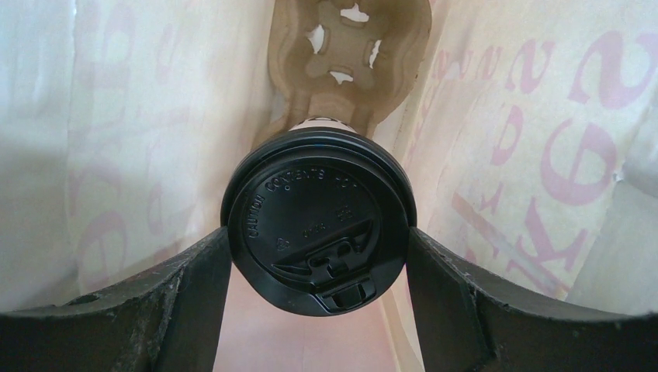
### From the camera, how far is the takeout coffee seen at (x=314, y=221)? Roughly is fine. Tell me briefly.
It's about 13 cm away.

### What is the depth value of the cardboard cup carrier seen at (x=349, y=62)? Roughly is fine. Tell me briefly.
22 cm or so.

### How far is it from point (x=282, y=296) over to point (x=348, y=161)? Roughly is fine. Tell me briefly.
Around 6 cm.

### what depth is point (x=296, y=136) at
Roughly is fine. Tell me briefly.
I'd estimate 13 cm.

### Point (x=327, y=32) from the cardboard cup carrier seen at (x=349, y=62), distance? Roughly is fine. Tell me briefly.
About 2 cm.

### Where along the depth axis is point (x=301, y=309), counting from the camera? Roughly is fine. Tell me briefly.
Maybe 14 cm.

